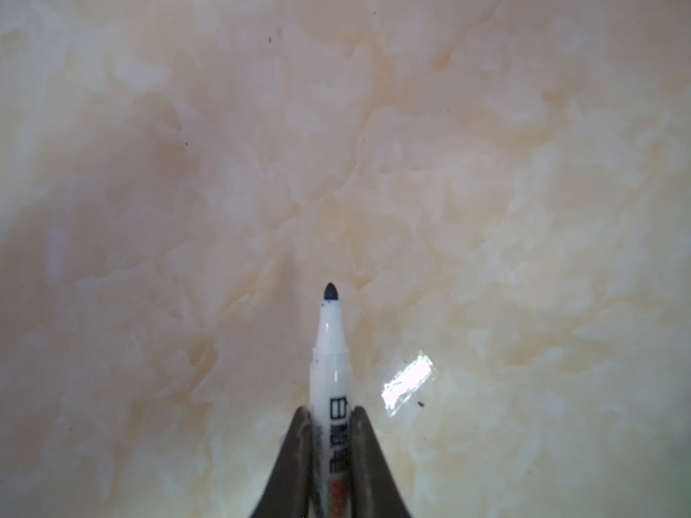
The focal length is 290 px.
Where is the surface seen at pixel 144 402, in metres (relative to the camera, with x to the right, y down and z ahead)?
(-0.091, 0.061, 0.127)

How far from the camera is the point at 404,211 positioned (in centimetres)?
13.9

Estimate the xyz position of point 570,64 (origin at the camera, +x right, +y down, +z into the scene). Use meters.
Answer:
(0.108, -0.088, 0.147)

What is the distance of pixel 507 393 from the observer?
5.49 inches

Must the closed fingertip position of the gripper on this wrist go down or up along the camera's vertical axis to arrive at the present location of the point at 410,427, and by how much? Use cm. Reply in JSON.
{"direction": "down", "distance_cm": 2.2}

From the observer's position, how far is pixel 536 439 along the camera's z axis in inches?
5.51

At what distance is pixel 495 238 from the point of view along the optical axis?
0.141m

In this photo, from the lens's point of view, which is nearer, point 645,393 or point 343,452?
point 343,452

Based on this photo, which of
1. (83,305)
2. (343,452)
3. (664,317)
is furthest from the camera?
(664,317)

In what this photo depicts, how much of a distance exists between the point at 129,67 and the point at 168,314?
11.1cm

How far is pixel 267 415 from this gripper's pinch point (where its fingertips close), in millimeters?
50

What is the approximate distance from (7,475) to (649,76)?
34.7 centimetres

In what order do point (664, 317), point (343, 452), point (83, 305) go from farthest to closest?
point (664, 317), point (83, 305), point (343, 452)

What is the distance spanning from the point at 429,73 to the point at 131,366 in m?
0.189

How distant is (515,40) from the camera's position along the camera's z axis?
14.5 cm

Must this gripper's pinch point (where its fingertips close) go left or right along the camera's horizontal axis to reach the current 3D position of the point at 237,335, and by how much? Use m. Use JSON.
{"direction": "left", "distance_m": 0.043}

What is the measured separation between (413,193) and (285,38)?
0.092 meters

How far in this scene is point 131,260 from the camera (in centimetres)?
12.8

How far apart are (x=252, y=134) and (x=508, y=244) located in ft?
0.428

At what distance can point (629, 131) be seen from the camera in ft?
0.486

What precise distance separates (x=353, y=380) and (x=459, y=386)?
4.9 centimetres

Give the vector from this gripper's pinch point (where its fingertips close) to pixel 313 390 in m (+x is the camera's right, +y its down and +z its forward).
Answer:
(-0.003, -0.014, -0.008)

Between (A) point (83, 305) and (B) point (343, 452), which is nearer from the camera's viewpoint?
(B) point (343, 452)

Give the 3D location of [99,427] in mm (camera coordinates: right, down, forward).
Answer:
(-111, 71, 125)

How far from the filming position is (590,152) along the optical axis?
0.480ft

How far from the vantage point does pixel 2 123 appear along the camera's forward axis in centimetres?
12.6
